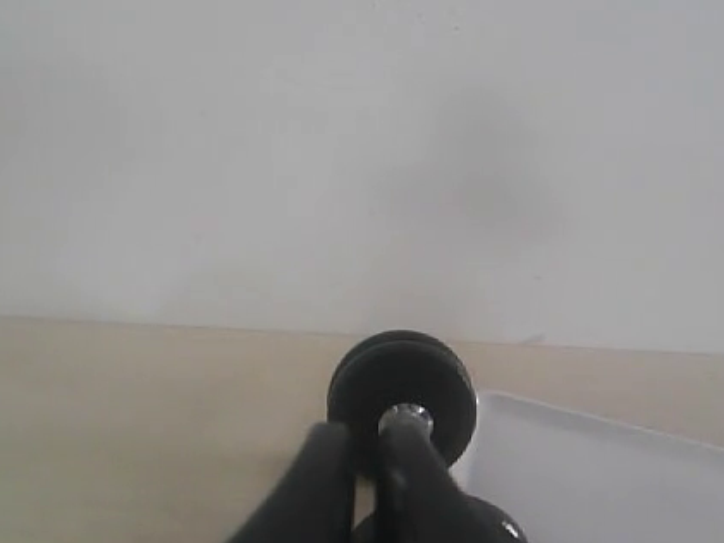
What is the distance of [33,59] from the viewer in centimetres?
59.3

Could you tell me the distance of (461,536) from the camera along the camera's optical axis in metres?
0.087

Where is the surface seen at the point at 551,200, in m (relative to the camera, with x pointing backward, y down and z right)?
(-0.711, -0.060, 0.159)

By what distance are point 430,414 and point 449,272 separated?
0.836 ft

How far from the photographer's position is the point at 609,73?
0.669 m

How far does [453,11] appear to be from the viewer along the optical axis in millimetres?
627

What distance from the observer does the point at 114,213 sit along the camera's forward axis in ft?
2.146

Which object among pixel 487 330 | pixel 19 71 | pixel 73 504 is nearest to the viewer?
pixel 73 504

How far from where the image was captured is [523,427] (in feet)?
1.998

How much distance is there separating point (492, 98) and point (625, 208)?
0.161 meters

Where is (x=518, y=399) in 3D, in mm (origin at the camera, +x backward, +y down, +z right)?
(-625, 95, 116)

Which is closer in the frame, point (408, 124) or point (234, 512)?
point (234, 512)

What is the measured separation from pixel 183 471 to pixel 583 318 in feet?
1.345

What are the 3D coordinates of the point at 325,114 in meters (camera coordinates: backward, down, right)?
(-0.648, -0.120, -0.027)

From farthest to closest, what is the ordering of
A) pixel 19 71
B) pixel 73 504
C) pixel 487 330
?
pixel 487 330 → pixel 19 71 → pixel 73 504

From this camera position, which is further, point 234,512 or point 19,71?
point 19,71

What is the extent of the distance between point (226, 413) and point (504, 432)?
7.70 inches

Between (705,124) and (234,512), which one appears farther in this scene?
(705,124)

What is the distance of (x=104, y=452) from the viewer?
0.520 metres

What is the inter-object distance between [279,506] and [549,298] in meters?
0.680

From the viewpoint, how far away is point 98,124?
62.2cm

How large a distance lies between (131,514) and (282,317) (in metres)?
0.275

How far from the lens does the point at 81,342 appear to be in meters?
0.653
